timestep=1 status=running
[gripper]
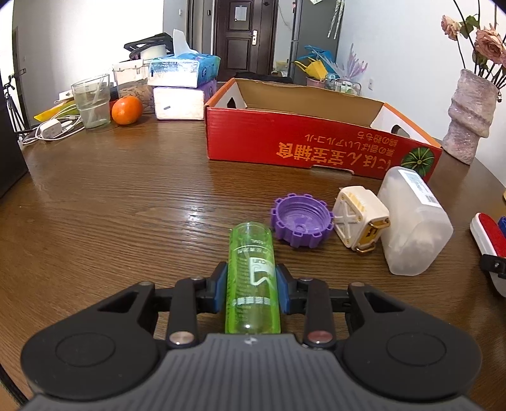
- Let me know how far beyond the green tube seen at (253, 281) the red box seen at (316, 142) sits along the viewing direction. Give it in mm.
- about 144 mm
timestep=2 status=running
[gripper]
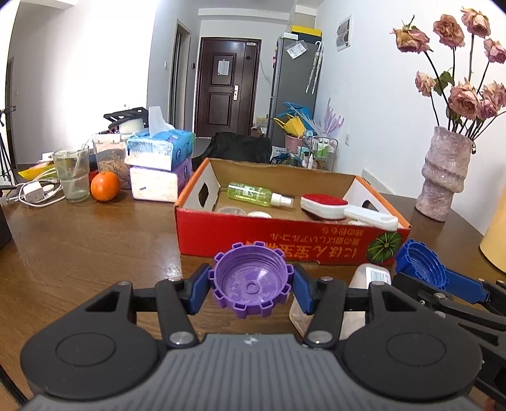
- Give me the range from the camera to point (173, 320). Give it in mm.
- about 68 mm
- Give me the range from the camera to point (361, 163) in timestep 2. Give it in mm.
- about 1532 mm
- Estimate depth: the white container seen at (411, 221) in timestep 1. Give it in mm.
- about 151 mm
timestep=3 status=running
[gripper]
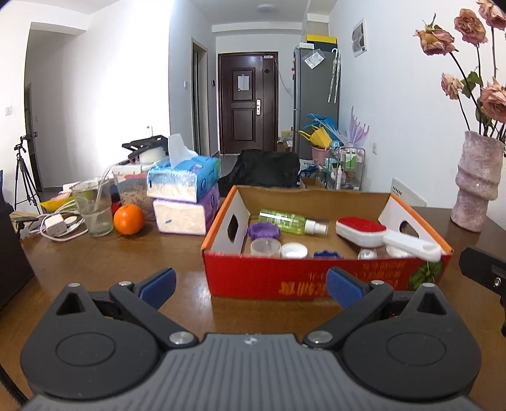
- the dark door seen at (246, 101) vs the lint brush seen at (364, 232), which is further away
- the dark door
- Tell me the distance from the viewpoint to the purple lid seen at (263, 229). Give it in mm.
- about 407 mm
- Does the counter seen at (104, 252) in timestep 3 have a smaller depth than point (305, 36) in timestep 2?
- yep
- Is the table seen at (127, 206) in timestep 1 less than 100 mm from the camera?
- nope
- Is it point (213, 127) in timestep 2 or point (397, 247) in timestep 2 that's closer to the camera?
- point (397, 247) in timestep 2
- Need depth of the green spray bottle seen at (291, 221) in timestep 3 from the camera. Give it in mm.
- about 418 mm
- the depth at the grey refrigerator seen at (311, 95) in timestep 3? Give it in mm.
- about 2635 mm
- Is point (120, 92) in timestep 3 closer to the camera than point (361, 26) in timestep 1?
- nope
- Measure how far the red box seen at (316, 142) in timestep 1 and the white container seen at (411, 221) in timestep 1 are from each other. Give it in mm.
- about 154 mm
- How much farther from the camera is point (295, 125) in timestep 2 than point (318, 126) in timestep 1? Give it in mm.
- 2232 mm
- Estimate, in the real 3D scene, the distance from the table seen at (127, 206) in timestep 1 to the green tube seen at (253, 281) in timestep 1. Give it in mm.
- about 171 mm
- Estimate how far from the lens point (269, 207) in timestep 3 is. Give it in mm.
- about 471 mm
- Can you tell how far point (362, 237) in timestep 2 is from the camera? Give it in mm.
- about 292 mm
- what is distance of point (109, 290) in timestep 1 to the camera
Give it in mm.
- about 150 mm
